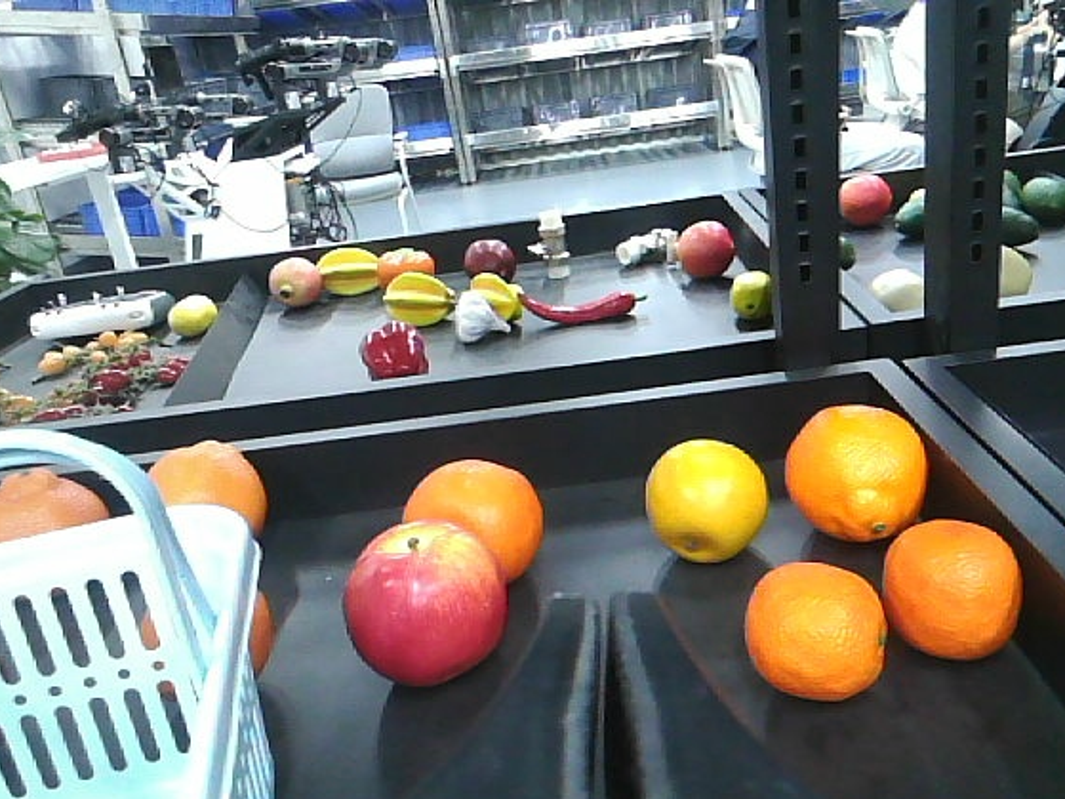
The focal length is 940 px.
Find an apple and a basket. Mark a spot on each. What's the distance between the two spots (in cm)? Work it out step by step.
Apple: at (423, 601), depth ≈ 52.9 cm
Basket: at (132, 771), depth ≈ 50.3 cm
Offset across the image ≈ 17.0 cm
Depth offset = 52.9 − 50.3 = 2.6 cm
Straight-line distance = √(offset across the image² + depth offset²) = √(17.0² + 2.6²) = 17.2 cm
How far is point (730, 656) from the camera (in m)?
0.554
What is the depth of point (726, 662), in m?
0.551
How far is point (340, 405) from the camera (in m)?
0.883
